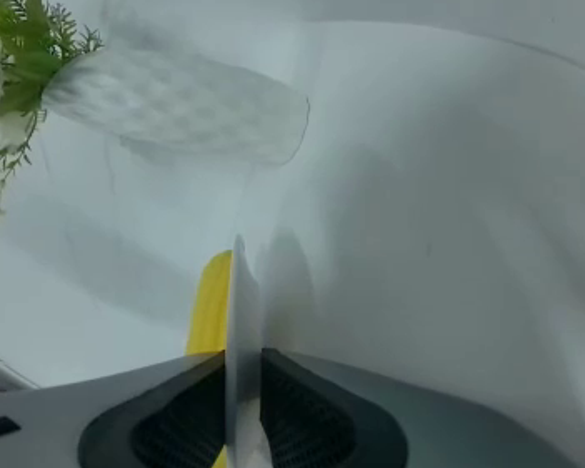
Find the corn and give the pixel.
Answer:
(209,303)

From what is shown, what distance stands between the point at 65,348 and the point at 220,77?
127.9cm

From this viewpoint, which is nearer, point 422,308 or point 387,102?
point 422,308

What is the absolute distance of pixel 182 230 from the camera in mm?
417

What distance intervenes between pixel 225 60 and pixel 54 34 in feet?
0.593

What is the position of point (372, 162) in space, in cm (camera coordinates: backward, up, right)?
(-11.5, 3.3, 3.8)

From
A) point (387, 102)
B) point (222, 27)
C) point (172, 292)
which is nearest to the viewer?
point (387, 102)

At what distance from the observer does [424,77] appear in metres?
0.088

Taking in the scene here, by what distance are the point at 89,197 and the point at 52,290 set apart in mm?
416

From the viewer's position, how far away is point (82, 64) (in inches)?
4.52

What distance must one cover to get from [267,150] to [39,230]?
0.517m

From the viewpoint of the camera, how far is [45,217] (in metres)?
0.339

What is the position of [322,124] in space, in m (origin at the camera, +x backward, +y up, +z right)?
(-0.166, 0.075, 0.022)

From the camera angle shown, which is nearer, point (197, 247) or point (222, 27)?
point (222, 27)

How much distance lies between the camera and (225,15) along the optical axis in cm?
20.9

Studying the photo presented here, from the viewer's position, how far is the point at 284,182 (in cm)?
21.9

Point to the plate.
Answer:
(237, 285)

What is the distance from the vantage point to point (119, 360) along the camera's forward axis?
88.2cm

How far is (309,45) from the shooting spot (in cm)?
21.0
